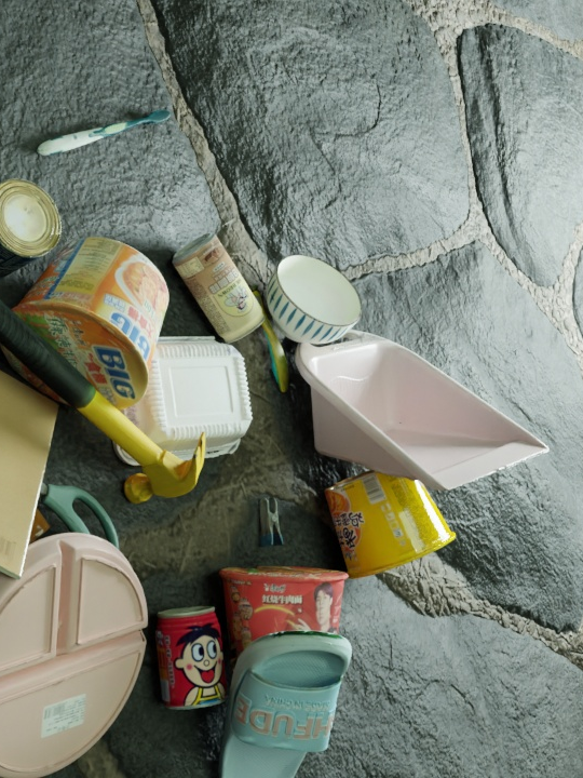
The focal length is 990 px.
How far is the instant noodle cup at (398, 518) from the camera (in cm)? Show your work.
Opposite edges: (346, 567), (454, 532)
Real size across the view ≈ 13.6 cm
Size in pixels = sqrt((454 - 346)^2 + (567 - 532)^2) = 114 px
Depth = focal length * real size / size in pixels = 990 * 13.6 / 114 = 118.1 cm
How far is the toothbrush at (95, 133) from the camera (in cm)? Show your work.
Opposite edges: (36, 151), (171, 115)
Real size across the view ≈ 15.3 cm
Size in pixels = sqrt((171 - 36)^2 + (151 - 115)^2) = 140 px
Depth = focal length * real size / size in pixels = 990 * 15.3 / 140 = 108.2 cm
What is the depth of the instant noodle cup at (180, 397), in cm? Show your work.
Opposite edges: (124, 411), (252, 411)
Real size across the view ≈ 13.8 cm
Size in pixels = 252 - 124 = 128 px
Depth = focal length * real size / size in pixels = 990 * 13.8 / 128 = 106.7 cm
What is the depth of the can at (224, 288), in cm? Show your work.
Opposite edges: (188, 243), (247, 336)
Real size across the view ≈ 12.5 cm
Size in pixels = sqrt((247 - 188)^2 + (336 - 243)^2) = 110 px
Depth = focal length * real size / size in pixels = 990 * 12.5 / 110 = 112.5 cm
